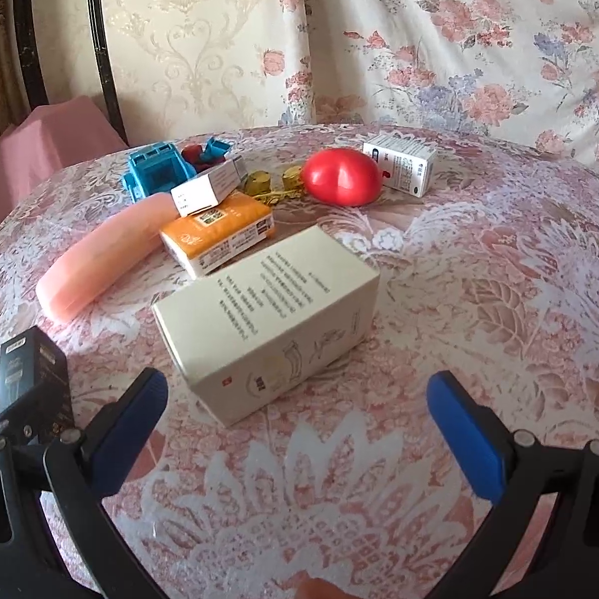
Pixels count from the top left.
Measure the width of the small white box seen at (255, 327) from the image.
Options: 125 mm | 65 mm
65 mm
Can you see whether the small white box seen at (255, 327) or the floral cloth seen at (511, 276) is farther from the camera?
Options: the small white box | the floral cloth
the floral cloth
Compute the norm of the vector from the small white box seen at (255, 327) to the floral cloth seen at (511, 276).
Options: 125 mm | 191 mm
191 mm
